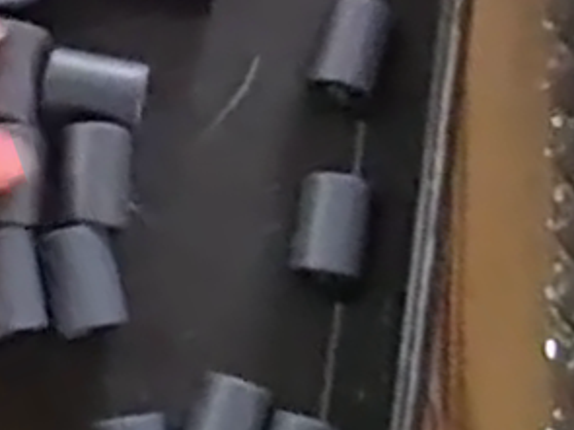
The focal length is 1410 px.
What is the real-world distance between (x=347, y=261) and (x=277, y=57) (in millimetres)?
47

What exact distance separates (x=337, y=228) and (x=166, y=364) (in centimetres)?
4.3

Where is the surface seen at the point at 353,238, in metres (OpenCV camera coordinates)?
(0.013, 0.004, 0.276)

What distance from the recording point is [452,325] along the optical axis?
0.279 metres

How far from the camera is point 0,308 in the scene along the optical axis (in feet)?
0.862

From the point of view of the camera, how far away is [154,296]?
0.281 meters

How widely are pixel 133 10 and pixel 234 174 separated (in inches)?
1.60

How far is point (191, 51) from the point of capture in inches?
11.41

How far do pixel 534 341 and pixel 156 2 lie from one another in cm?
10.3

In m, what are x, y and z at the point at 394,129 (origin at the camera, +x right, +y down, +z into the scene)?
(0.021, -0.017, 0.289)

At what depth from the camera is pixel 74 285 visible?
26.4cm

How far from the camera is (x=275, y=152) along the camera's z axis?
288 mm

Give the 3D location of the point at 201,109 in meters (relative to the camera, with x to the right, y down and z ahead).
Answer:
(-0.017, -0.021, 0.287)

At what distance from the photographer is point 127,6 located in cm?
29.1

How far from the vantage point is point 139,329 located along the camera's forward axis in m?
0.280

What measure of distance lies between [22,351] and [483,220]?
0.094m

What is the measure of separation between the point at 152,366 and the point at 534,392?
7.5 centimetres

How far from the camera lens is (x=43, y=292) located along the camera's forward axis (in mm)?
264
